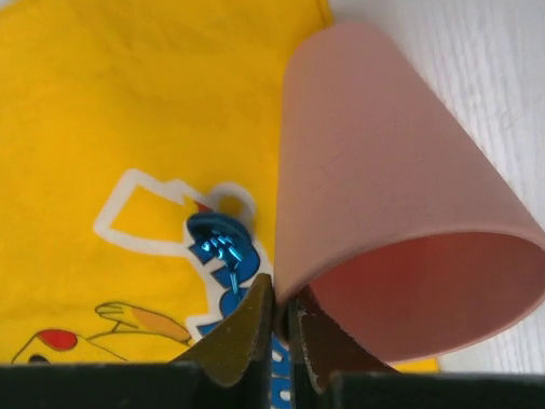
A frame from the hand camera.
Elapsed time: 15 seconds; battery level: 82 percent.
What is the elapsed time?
The elapsed time is 15 seconds.
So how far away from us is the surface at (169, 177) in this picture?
~27.0 centimeters
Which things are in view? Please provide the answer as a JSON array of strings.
["pink cup", "yellow printed cloth", "shiny blue object", "dark gripper fingers", "white surface"]
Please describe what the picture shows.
A dark two-fingered gripper is at the rim of a pink cup lying on its side, beside a shiny blue object on a yellow printed cloth over a white surface.
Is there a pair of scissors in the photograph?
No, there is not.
